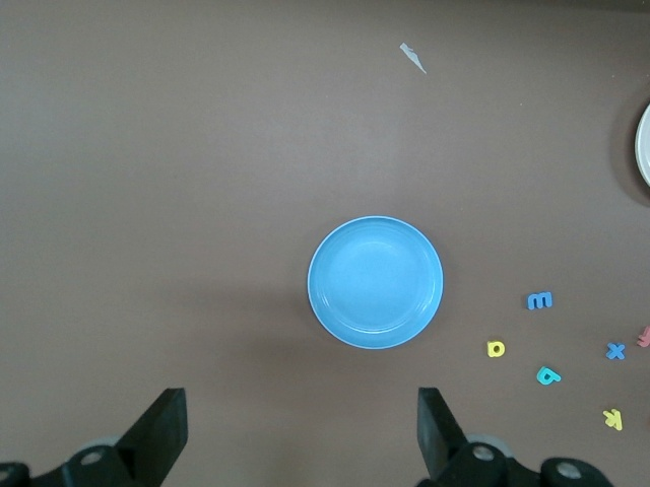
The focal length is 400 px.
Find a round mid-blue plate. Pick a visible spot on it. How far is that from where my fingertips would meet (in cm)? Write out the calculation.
Where the fingertips would meet: pixel (303, 396), depth ≈ 16.4 cm
Round mid-blue plate: pixel (376, 269), depth ≈ 59.0 cm
Forward = object depth - fingertip depth = 59.0 - 16.4 = 42.6 cm
Right of the fingertips ≈ 8.2 cm
Down from the fingertips ≈ -3.0 cm
Distance = √(forward² + right² + down²) = √(42.6² + 8.2² + (-3.0)²) = 43.5 cm
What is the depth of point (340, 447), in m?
0.623
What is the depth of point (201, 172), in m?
0.576
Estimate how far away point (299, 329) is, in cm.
60.2
